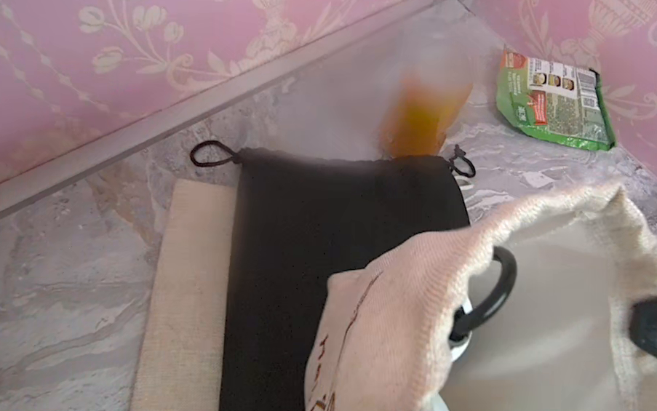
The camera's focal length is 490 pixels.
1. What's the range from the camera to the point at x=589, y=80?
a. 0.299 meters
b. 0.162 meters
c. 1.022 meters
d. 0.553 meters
d.
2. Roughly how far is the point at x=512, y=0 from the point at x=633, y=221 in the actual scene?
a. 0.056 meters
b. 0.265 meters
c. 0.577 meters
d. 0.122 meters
c.
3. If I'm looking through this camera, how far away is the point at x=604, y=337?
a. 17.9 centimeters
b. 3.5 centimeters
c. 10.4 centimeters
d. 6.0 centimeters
a.
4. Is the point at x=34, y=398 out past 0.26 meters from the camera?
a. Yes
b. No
a.
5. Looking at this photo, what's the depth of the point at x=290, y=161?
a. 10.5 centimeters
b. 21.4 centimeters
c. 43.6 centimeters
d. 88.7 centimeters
c.
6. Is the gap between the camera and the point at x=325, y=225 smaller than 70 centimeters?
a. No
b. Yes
b.
